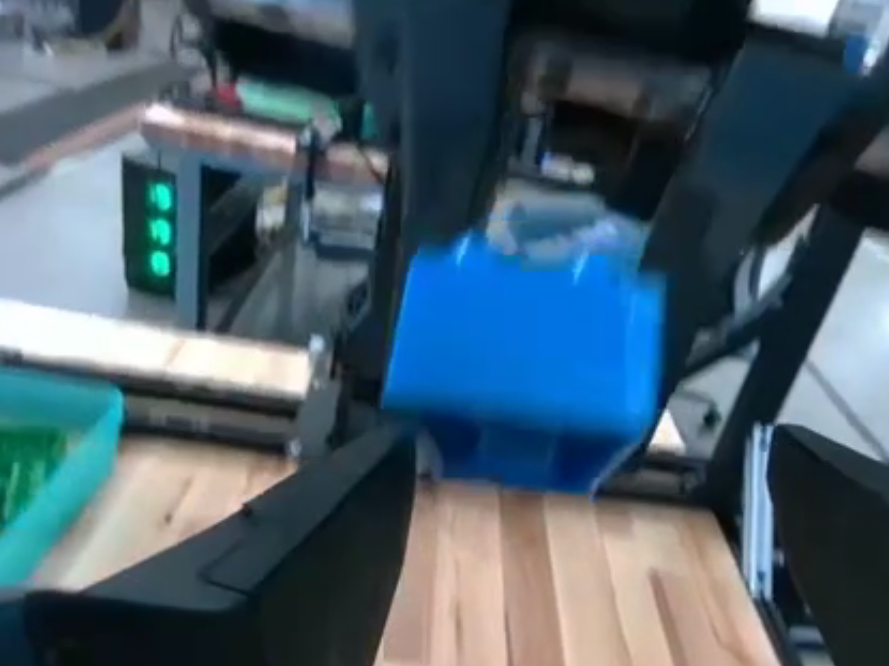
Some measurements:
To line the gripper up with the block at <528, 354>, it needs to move 1.2 centimetres left.
